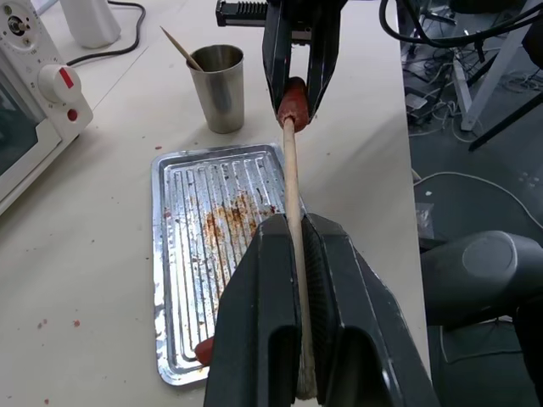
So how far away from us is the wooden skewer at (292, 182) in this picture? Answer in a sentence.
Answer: The wooden skewer at (292, 182) has a depth from the camera of 108 mm.
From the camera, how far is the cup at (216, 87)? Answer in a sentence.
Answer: The cup at (216, 87) has a depth from the camera of 352 mm.
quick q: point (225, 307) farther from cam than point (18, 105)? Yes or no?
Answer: No
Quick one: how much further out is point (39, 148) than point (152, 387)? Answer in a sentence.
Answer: Along the optical axis, point (39, 148) lies beyond point (152, 387) by 102 mm.
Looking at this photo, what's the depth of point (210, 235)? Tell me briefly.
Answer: From the lens, point (210, 235) is about 302 mm away.
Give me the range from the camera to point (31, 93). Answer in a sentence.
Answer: In this image, the depth of point (31, 93) is roughly 314 mm.
